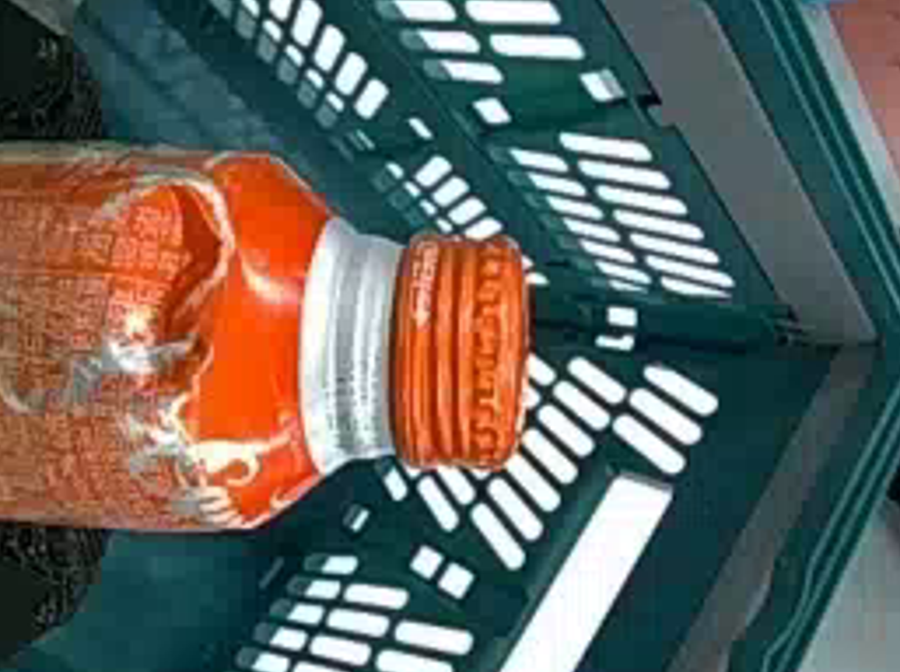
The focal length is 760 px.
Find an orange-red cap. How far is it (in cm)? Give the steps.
Position in the image: (460, 355)
Edge pixels: (460, 239), (460, 463)
Size in the image = 463 - 239 = 224 px
Physical size ~ 3.8 cm
Depth = focal length * physical size / size in the image = 760 * 3.8 / 224 = 12.9 cm
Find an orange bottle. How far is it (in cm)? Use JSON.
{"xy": [92, 341], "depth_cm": 11.8}
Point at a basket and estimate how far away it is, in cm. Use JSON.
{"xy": [537, 78], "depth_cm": 25.1}
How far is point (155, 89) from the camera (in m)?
0.343
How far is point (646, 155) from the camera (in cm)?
25.0
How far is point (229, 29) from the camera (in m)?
0.345
